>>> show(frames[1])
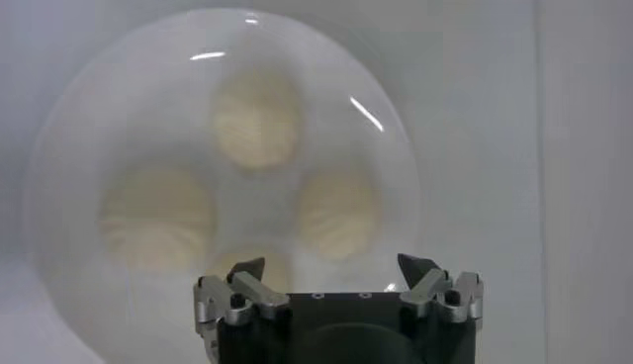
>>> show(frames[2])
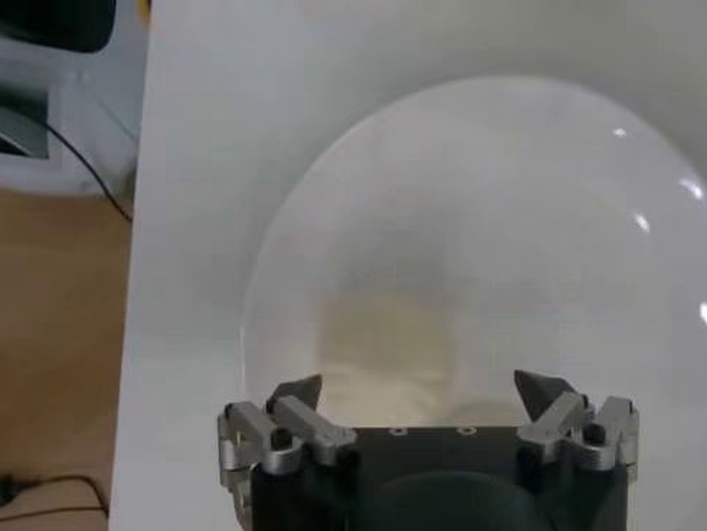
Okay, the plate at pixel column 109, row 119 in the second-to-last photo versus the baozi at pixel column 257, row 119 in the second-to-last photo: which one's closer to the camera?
The plate.
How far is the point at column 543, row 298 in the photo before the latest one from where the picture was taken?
16.6 inches.
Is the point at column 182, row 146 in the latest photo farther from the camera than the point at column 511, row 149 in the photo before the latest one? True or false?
False.
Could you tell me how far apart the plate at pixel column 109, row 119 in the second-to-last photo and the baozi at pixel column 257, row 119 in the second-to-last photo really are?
4.6 inches.
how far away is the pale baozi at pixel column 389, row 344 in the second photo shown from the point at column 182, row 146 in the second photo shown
6.6 inches.
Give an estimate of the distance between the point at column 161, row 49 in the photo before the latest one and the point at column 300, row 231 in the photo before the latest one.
7.6 inches.
